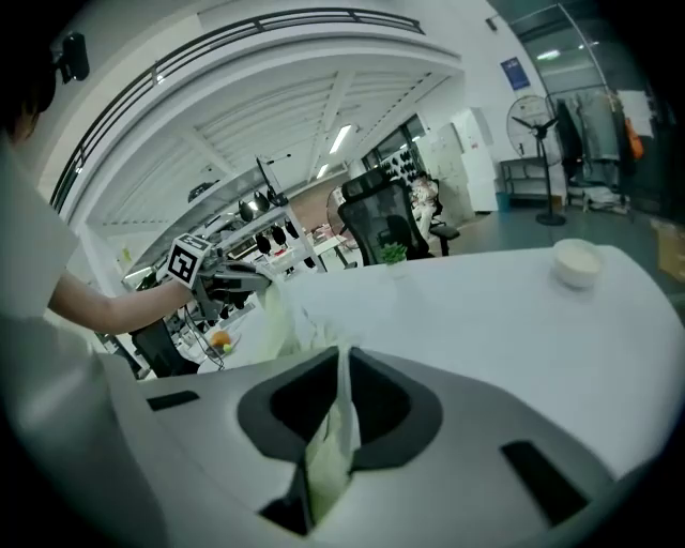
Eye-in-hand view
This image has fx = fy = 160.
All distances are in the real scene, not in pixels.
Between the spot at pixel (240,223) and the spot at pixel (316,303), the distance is 1.316 meters.
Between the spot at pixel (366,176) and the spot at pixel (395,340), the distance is 1.124 meters.
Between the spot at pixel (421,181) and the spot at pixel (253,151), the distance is 3.065 meters.
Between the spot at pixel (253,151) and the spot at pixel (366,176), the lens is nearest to the spot at pixel (366,176).
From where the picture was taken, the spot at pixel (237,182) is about 1.099 meters away.
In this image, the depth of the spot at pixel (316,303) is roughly 0.496 meters.
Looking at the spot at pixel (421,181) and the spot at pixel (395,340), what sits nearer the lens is the spot at pixel (395,340).
